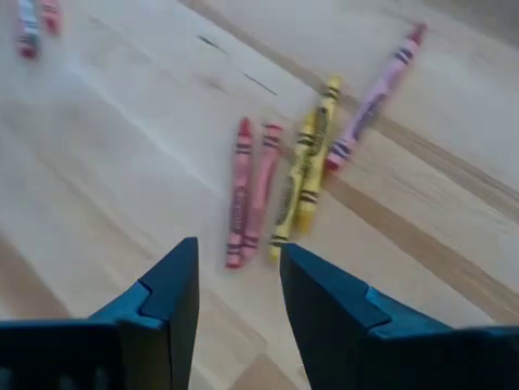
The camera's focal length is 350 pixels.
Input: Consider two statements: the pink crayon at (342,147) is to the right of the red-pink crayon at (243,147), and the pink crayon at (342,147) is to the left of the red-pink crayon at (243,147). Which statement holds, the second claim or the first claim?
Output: the first claim
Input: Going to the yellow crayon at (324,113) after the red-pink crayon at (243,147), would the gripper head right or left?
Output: right
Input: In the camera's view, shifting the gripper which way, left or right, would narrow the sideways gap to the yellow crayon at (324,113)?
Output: right
